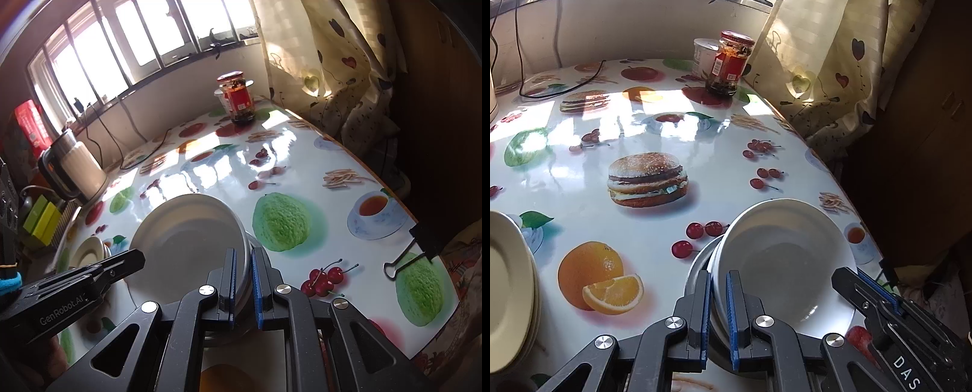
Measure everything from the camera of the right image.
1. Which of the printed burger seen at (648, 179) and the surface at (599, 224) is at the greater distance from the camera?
Probably the printed burger seen at (648, 179).
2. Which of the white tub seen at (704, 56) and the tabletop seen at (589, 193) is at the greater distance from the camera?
Probably the white tub.
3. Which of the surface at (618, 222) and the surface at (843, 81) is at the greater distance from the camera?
Probably the surface at (843, 81).
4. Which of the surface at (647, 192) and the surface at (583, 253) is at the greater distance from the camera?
Probably the surface at (647, 192).
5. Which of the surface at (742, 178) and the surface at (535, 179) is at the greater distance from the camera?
Probably the surface at (742, 178).
